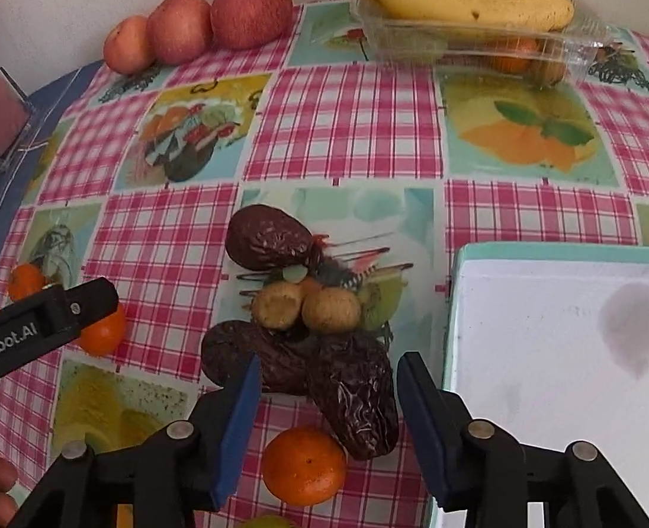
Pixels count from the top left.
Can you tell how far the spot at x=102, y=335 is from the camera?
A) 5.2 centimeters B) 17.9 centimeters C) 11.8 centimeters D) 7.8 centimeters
B
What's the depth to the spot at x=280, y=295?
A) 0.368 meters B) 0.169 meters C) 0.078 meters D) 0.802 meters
B
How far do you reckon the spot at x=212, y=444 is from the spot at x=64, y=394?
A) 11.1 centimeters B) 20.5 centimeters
B
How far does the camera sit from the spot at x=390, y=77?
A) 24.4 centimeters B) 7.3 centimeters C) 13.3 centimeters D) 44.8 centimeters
A
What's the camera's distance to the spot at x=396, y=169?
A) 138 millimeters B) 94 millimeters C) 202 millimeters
C
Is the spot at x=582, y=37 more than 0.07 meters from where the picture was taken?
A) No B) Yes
B
